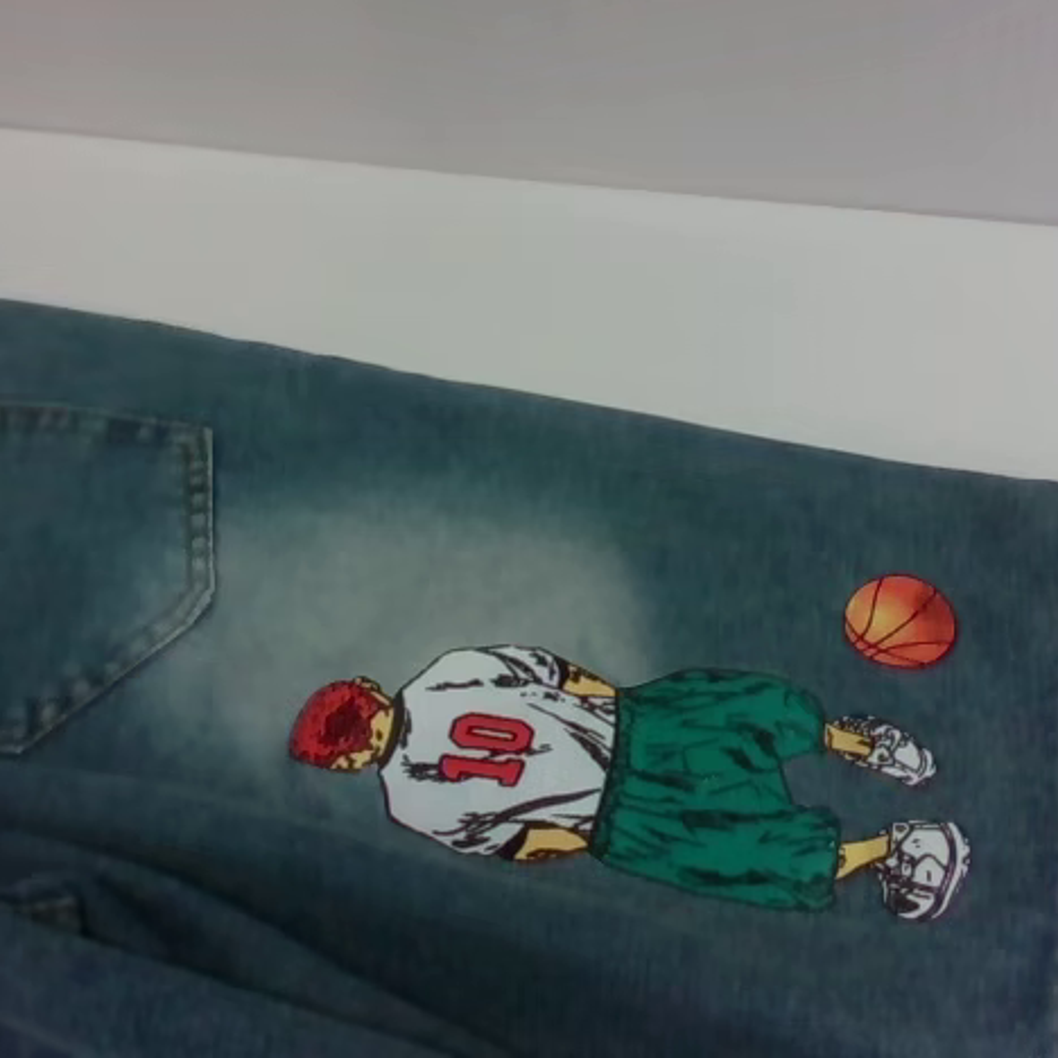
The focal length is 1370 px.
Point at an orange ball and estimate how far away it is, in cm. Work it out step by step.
Location: (900, 627)
Edges: (846, 621), (955, 621)
Apparent size = 955 - 846 = 109 px
Actual size ~ 2.6 cm
Distance = focal length * actual size / apparent size = 1370 * 2.6 / 109 = 32.7 cm
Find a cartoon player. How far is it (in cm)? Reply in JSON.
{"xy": [509, 753], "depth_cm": 34.2}
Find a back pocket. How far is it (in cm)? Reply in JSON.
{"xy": [1, 554], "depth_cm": 39.9}
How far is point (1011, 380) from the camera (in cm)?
40.1
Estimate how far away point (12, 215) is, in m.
0.507
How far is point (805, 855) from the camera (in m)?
0.315
